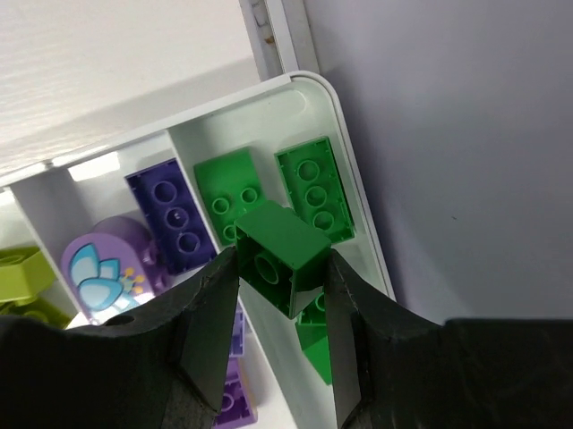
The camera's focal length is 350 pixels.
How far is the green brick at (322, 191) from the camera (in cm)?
20.9
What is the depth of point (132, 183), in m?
0.190
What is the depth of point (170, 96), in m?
0.195
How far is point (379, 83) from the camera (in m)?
0.140
